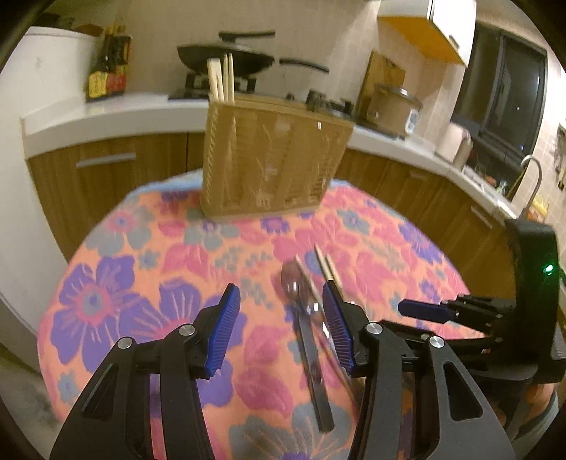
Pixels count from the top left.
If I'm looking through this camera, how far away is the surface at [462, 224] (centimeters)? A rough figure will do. 76 centimeters.
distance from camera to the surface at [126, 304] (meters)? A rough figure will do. 0.15 meters.
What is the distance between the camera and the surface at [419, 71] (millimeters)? 952 millimeters.
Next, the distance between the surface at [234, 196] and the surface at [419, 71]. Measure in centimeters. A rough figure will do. 163 centimeters.
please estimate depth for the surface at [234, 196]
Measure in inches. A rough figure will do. 10 inches.
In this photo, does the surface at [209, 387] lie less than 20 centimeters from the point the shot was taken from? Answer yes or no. Yes.
